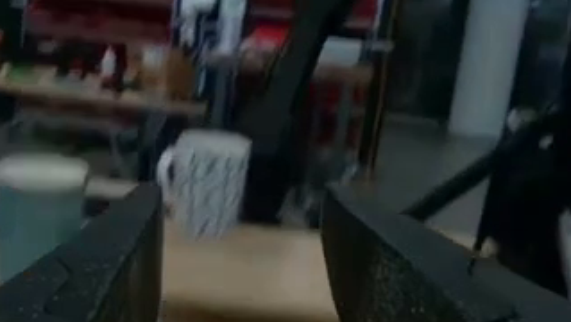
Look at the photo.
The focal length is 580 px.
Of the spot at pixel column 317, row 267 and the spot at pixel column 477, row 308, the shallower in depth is the spot at pixel column 477, row 308.
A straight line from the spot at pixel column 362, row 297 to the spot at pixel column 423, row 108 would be 553.0 cm long.
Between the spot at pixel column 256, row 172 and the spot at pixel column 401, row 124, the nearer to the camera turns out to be the spot at pixel column 256, row 172.
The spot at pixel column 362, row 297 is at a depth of 9.2 cm.
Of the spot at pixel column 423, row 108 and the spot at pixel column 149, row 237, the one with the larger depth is the spot at pixel column 423, row 108.
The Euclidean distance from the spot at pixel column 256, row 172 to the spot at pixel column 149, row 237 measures 69.8 cm.
